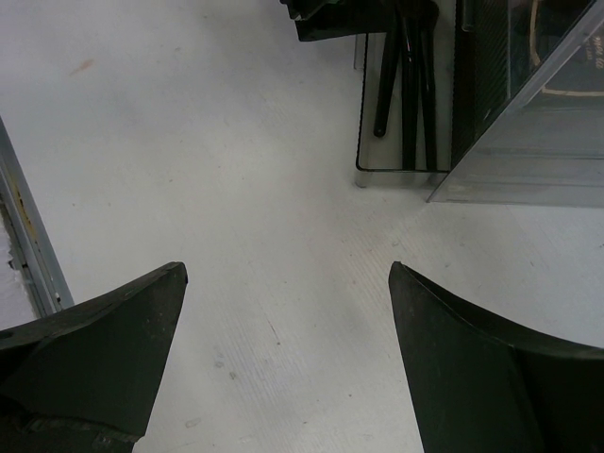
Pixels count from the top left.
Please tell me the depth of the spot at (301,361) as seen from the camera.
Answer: Seen from the camera, the spot at (301,361) lies at a depth of 0.312 m.
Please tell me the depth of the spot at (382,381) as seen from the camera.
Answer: Seen from the camera, the spot at (382,381) lies at a depth of 0.302 m.
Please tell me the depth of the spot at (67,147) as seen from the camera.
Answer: Seen from the camera, the spot at (67,147) lies at a depth of 0.379 m.
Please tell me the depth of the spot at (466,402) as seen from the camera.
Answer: Seen from the camera, the spot at (466,402) lies at a depth of 0.081 m.
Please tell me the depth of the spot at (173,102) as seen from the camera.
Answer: Seen from the camera, the spot at (173,102) lies at a depth of 0.373 m.
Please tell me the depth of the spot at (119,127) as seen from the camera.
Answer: Seen from the camera, the spot at (119,127) lies at a depth of 0.375 m.
